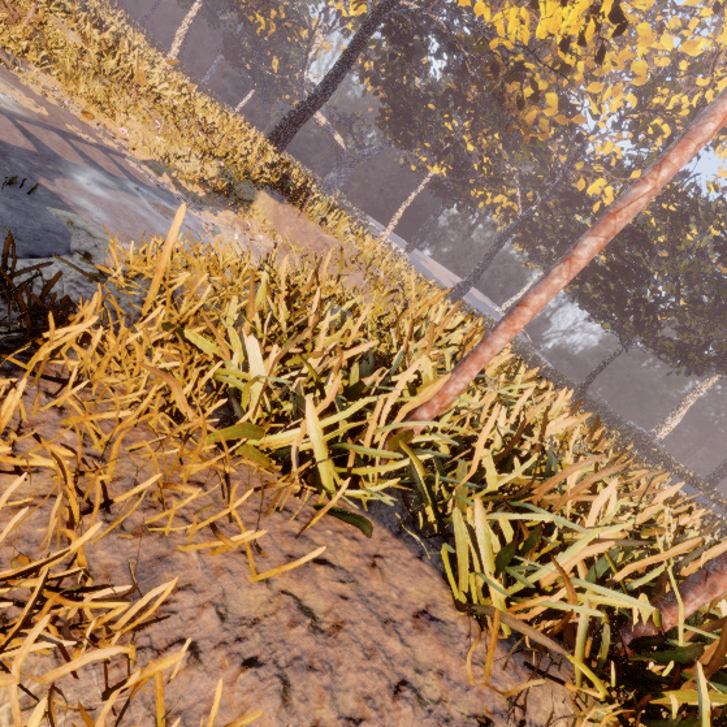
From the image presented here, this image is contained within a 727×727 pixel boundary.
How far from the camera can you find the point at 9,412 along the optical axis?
1798 millimetres

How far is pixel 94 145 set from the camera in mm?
9526

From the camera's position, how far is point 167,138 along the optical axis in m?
12.7

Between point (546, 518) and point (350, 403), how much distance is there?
1.72m

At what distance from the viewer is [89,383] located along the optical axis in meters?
2.34

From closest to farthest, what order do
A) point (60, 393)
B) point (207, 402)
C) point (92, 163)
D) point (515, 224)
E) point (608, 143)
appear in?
point (60, 393) → point (207, 402) → point (92, 163) → point (608, 143) → point (515, 224)

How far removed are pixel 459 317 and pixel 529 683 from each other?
5.40 meters

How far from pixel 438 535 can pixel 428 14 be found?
29550 mm

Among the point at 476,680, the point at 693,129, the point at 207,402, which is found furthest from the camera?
the point at 207,402

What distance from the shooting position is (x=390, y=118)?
142 feet

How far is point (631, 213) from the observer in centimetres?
278

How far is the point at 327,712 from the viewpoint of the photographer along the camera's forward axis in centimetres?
171

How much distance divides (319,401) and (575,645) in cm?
242

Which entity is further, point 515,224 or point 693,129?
point 515,224

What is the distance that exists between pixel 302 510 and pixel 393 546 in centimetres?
74

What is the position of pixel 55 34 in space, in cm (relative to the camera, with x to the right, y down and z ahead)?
(-995, -1061, 1314)

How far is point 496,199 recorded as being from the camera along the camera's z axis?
4721 centimetres

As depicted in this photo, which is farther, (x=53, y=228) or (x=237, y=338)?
(x=53, y=228)

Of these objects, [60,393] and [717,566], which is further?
[717,566]

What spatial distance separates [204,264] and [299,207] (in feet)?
34.3

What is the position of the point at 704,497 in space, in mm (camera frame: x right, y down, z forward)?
(28265, 11113, 35277)

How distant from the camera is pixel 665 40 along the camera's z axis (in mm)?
35576

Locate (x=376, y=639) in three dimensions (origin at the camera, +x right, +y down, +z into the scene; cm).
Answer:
(6, 143, 217)
